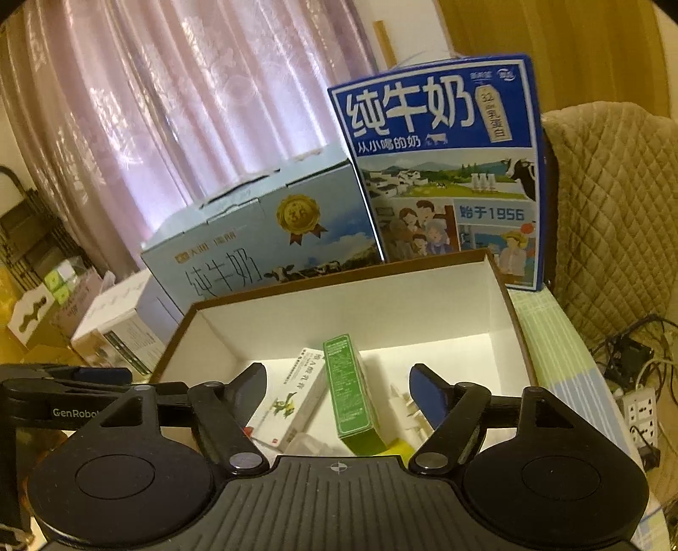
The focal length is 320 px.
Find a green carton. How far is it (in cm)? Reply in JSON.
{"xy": [350, 394], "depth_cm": 27.0}
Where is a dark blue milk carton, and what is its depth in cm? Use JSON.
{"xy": [441, 170], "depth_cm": 31.4}
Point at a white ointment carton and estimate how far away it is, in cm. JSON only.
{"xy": [288, 403], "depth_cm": 32.0}
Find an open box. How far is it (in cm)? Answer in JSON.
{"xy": [504, 299], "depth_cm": 22.4}
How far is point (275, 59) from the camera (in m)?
0.932
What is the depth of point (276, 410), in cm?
31.7
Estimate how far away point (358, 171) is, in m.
0.372
